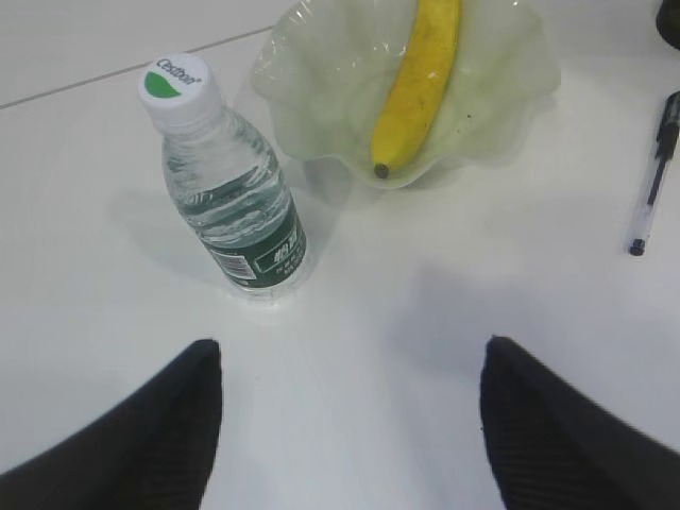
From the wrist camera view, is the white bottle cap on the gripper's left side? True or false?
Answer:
true
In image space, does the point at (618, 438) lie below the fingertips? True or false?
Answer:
true
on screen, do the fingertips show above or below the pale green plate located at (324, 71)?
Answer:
below
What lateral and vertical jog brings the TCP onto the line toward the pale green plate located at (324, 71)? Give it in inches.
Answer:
0.7 inches left, 1.8 inches up
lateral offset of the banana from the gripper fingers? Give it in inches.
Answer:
1.9 inches right
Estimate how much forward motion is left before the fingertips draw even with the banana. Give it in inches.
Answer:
11.5 inches
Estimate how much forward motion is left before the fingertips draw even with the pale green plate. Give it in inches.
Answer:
14.0 inches
